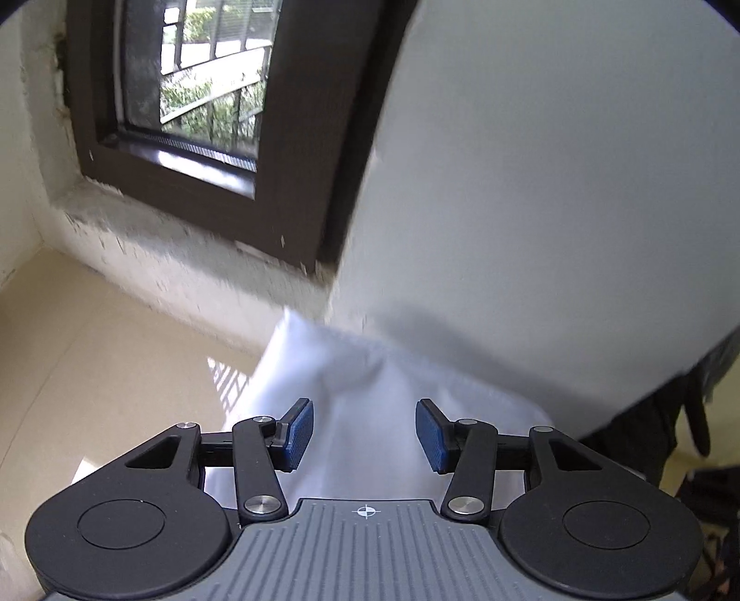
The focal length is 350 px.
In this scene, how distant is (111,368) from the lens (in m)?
0.292

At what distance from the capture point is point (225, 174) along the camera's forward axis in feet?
0.878

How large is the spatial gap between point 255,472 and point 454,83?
165 millimetres

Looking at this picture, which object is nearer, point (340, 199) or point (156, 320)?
point (340, 199)

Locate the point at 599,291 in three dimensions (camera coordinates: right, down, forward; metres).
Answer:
(0.140, -0.013, 0.182)

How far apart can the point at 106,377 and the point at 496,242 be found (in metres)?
0.376

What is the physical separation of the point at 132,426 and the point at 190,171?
24.6 centimetres

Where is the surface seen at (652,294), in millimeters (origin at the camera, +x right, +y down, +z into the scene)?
(177, -11, 167)

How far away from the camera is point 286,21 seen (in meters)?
0.146

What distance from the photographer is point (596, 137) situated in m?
0.123

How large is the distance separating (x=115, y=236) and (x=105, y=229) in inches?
0.76

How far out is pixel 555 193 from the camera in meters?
0.152

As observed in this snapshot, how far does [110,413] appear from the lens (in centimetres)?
26.6

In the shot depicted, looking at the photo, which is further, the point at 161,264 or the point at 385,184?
the point at 161,264

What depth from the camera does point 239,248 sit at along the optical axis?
313mm

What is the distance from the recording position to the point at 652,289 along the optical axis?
0.541ft

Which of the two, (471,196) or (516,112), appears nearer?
(516,112)
